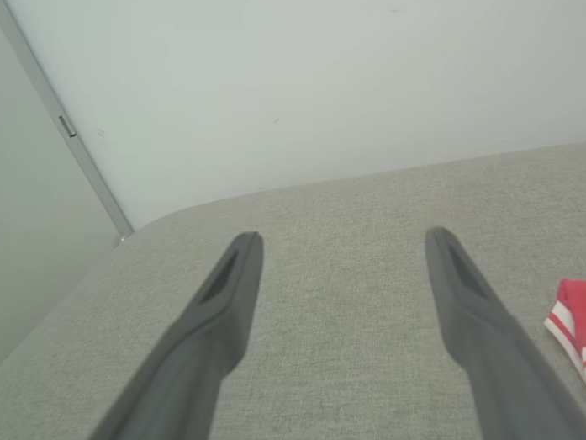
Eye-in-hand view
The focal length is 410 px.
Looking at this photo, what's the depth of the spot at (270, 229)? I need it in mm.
Approximately 428 millimeters

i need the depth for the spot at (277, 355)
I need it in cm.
Approximately 27.2 centimeters

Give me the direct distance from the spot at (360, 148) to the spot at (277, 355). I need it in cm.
Approximately 45.8 centimeters

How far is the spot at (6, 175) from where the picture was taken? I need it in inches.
Approximately 25.8 inches

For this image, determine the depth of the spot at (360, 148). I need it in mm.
Approximately 665 millimeters

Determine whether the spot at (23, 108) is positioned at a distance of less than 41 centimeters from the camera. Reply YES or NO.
NO

